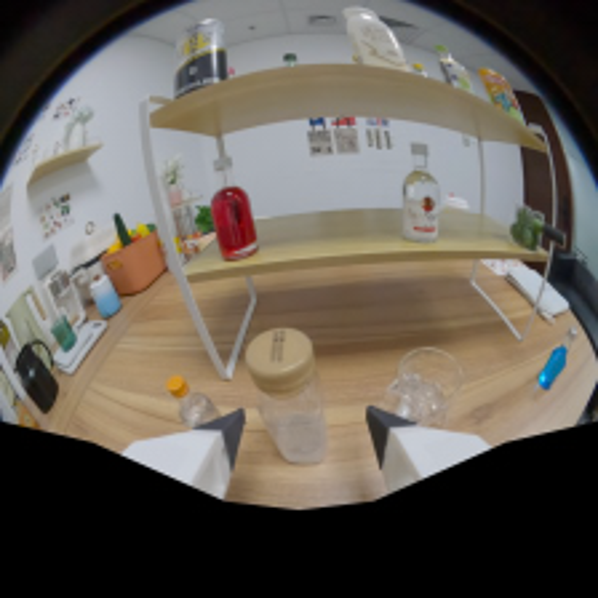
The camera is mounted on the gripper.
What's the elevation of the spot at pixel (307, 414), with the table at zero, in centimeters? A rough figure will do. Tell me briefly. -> The spot at pixel (307, 414) is 11 centimeters above the table.
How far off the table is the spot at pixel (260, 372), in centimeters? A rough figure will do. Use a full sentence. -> Relative to the table, the height of the spot at pixel (260, 372) is 15 centimeters.
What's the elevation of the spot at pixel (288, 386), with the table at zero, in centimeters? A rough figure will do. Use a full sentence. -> Relative to the table, the height of the spot at pixel (288, 386) is 14 centimeters.
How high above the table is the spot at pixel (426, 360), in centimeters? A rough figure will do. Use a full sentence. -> Relative to the table, the height of the spot at pixel (426, 360) is 6 centimeters.
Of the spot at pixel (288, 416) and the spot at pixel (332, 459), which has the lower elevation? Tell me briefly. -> The one that's lower is the spot at pixel (332, 459).
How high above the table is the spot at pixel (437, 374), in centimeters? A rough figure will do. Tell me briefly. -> The spot at pixel (437, 374) is 5 centimeters above the table.
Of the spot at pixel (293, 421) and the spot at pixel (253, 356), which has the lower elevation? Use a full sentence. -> Of the spot at pixel (293, 421) and the spot at pixel (253, 356), the spot at pixel (293, 421) is lower.
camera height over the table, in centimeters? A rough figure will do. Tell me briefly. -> The camera is 23 centimeters above the table.
